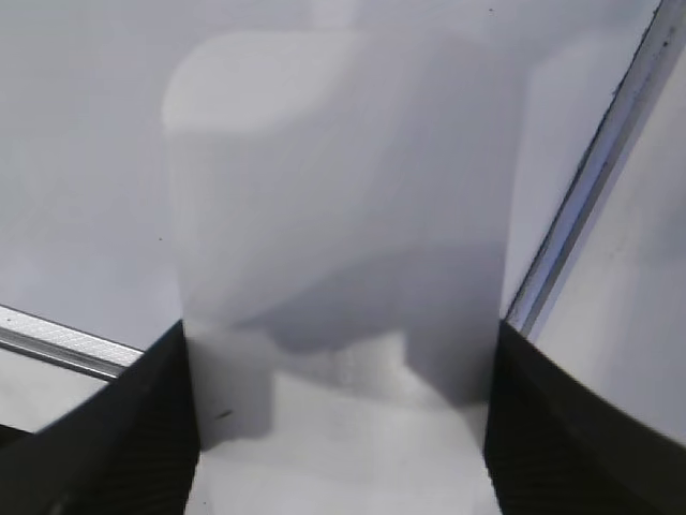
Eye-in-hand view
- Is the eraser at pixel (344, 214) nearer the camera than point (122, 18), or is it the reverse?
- The eraser at pixel (344, 214).
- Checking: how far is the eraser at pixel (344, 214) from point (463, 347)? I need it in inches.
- 1.7 inches.
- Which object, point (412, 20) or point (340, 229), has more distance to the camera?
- Point (412, 20).
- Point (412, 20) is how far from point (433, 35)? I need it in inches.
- 0.4 inches.
